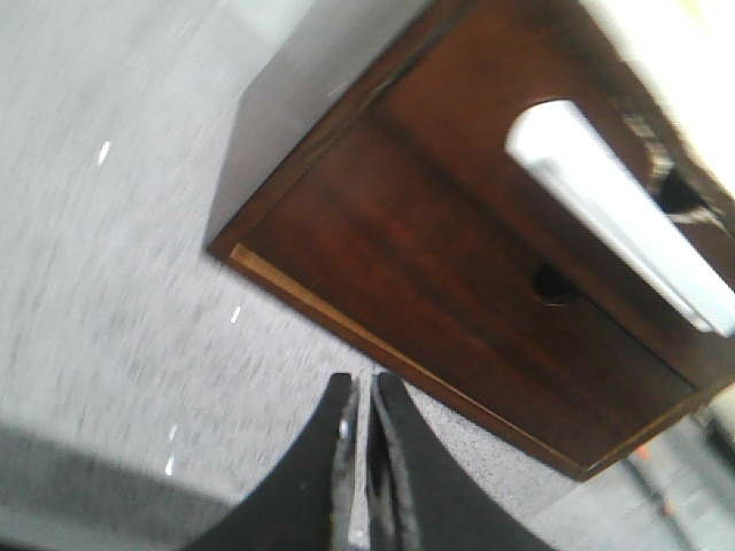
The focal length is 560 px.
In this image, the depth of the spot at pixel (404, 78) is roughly 25.0 centimetres.
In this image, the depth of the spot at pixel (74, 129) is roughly 30.5 centimetres.
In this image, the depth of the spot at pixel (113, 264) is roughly 25.4 centimetres.
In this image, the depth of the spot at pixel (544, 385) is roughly 36.6 centimetres.
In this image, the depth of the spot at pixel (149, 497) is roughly 20.0 centimetres.
